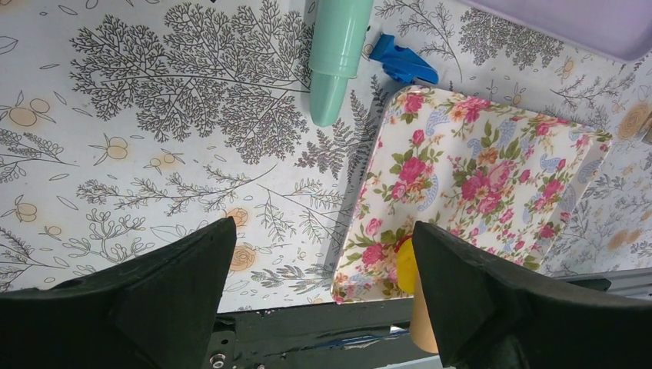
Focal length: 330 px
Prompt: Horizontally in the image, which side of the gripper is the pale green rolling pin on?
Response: right

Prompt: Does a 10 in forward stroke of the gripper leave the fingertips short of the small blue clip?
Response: no

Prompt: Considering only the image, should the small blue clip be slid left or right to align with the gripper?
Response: left

